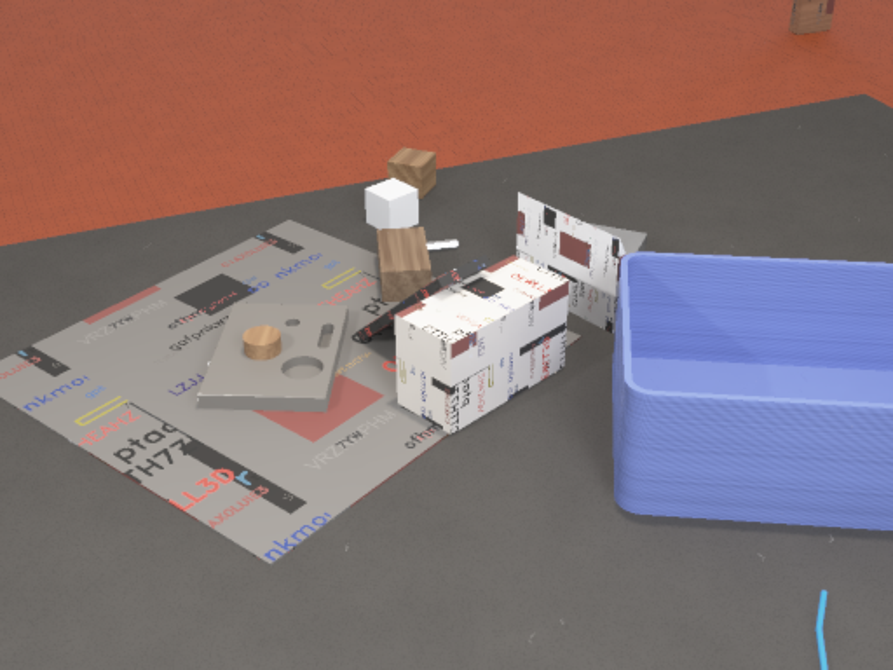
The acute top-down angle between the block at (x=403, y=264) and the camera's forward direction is 5 deg.
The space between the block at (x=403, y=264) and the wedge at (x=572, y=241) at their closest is 6.6 centimetres.
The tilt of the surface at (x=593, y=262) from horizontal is 90 deg.
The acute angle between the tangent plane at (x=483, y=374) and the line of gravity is 0 deg.
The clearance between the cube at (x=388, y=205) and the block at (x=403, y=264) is 4.2 centimetres.
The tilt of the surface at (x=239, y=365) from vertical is 89 deg.
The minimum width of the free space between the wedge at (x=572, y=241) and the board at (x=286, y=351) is 13.4 centimetres.
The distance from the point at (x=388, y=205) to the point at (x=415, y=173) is 6.9 centimetres.
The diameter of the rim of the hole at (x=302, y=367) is 2.8 centimetres.
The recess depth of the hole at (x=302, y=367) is 0.7 centimetres.
